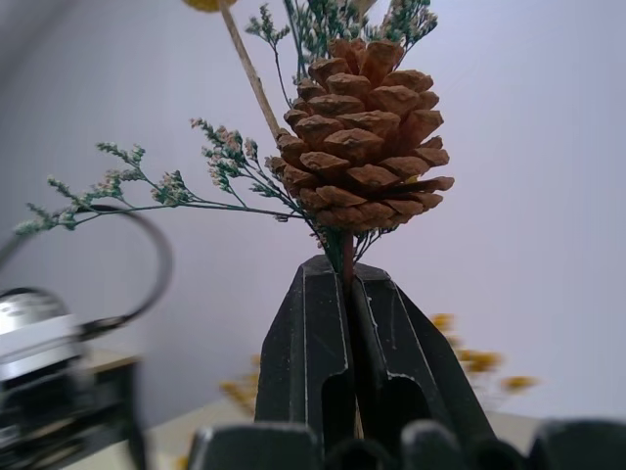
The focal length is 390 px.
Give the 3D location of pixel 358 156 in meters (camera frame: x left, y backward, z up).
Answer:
(-0.010, -0.080, 0.016)

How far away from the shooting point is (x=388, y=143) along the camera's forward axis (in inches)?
3.25

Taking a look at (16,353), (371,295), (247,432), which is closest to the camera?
(247,432)

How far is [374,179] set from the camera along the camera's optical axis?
0.077m

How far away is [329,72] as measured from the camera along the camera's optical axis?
89 millimetres

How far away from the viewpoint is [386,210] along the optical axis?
0.078m

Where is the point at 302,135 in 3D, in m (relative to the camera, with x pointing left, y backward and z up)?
(0.001, -0.087, 0.022)

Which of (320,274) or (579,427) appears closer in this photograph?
(579,427)

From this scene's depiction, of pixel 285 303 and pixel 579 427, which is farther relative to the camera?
pixel 285 303

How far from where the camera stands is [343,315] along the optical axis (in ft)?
0.228

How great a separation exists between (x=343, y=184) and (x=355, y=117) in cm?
1.4

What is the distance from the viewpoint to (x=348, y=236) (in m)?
0.085

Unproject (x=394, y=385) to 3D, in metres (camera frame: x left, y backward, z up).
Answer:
(-0.014, -0.061, -0.024)

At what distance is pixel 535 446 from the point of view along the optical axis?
0.048 m

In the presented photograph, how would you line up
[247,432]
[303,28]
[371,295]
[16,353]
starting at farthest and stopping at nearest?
[16,353], [303,28], [371,295], [247,432]

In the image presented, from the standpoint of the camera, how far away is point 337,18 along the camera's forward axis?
0.341 ft

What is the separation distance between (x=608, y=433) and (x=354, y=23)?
0.102 metres

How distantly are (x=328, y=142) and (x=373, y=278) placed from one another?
0.030 m

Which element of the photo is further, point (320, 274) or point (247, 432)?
point (320, 274)

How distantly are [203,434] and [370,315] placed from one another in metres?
0.035

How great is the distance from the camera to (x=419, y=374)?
0.201ft
